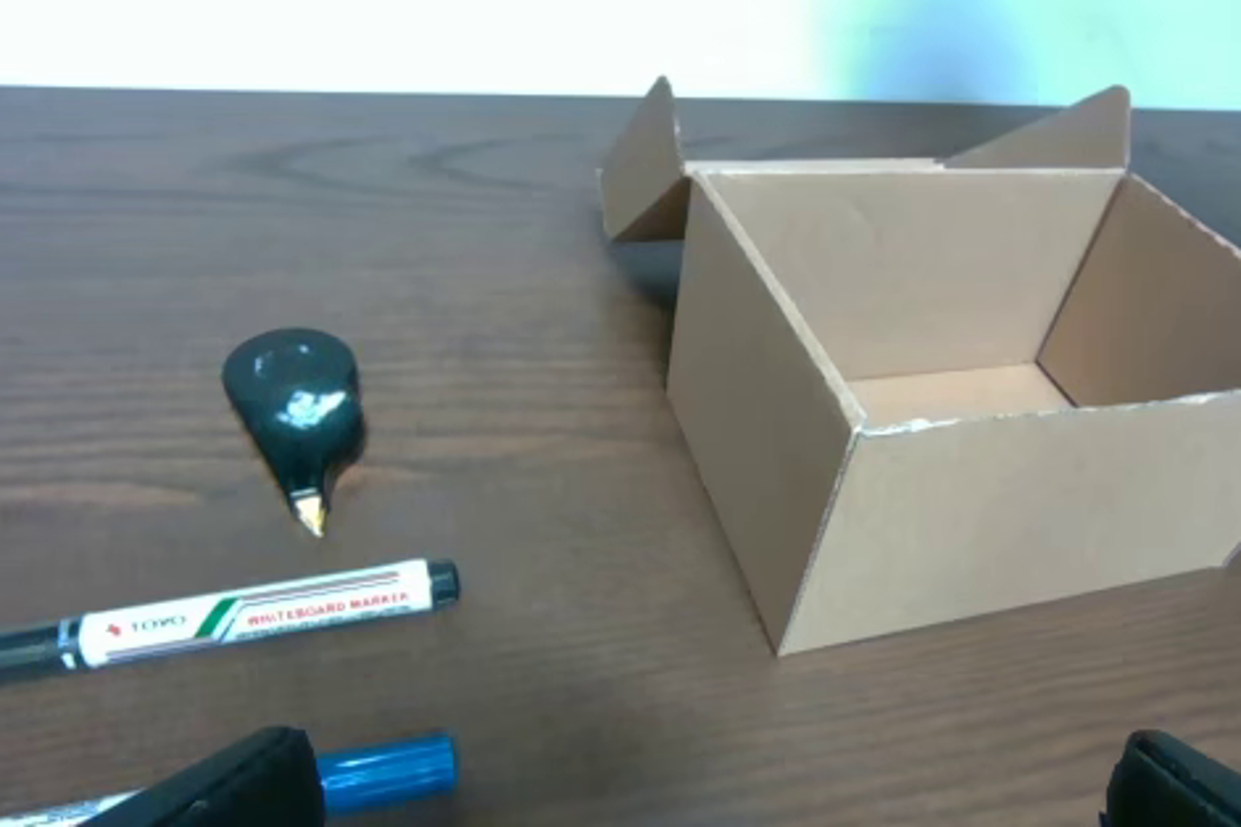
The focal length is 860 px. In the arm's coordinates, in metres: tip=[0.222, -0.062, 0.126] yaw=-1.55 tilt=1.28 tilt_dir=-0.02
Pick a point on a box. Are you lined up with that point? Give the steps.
Box: pixel (1007, 391)
Spot straight below the gripper: below the image
Offset right in the image ≈ 0.160 m
Offset up in the image ≈ 0.273 m
Image right, in the arm's axes = (cos(yaw), sin(yaw)) = (cos(-1.55), sin(-1.55)) = (0.021, -1.000)
Image up, in the arm's axes = (-sin(yaw), cos(yaw)) = (1.000, 0.021)
Move = offset right * image right + offset up * image up = 0.160 * (0.021, -1.000) + 0.273 * (1.000, 0.021) = (0.276, -0.154) m
New position = tip + move = (0.222, -0.062) + (0.276, -0.154) = (0.498, -0.216) m
Length of the move = sqrt(0.276^2 + (-0.154)^2) = 0.316 m
Lined up (within 0.02 m)? 0.316 >= 0.02, so no
